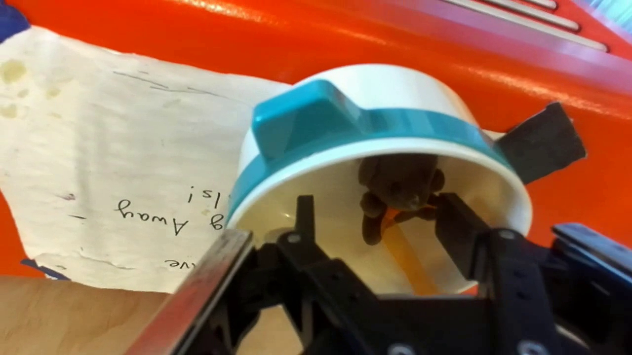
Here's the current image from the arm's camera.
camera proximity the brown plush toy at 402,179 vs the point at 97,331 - The brown plush toy at 402,179.
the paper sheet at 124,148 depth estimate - 7.3 inches.
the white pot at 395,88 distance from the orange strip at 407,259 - 3.7 inches.
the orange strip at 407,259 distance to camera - 7.5 inches.
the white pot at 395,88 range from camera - 5.5 inches.
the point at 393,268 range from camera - 7.7 inches.
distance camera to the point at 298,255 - 4.5 inches.
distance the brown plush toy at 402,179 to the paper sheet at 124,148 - 5.5 inches.
